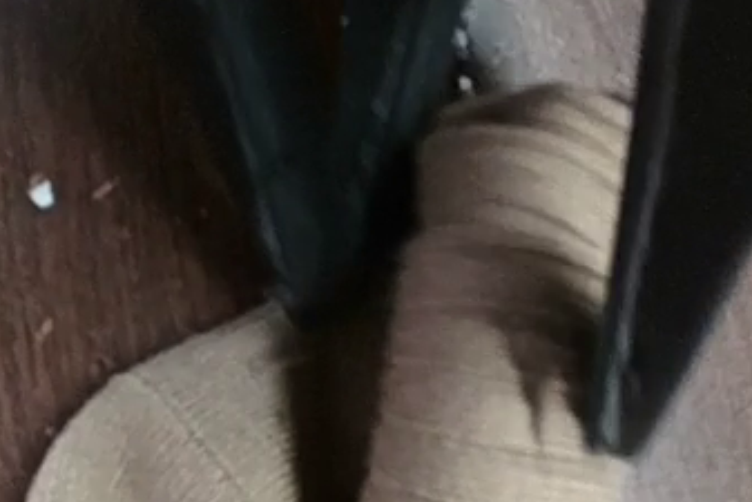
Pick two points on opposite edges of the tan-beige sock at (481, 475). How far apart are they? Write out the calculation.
Physical span ≈ 2.6 cm
Opposite edges: (373, 458), (618, 498)
Span in the image = √((618 − 373)² + (498 − 458)²) = 248 px
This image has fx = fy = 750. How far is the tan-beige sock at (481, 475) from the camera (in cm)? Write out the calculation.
Depth = focal length × physical span ÷ span in the image = 750 × 2.6 ÷ 248 = 7.9 cm
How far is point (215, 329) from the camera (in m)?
0.093
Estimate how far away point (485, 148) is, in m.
0.080
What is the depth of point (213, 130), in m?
0.072
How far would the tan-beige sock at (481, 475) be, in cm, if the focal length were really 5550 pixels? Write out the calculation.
Depth = focal length × physical span ÷ span in the image = 5550 × 2.6 ÷ 248 = 58.2 cm
